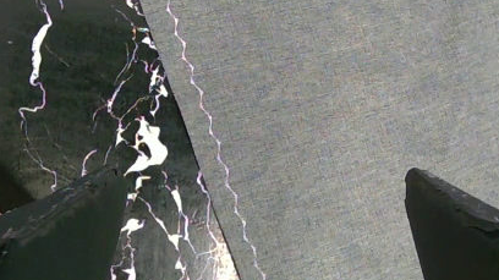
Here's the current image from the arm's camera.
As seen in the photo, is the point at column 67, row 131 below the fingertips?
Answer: No.
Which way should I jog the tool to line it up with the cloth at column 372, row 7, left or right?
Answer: The answer is right.
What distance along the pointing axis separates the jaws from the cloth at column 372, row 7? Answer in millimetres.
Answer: Approximately 290 mm.
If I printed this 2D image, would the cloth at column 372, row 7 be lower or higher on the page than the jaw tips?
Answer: The cloth at column 372, row 7 is higher in the 2D image.
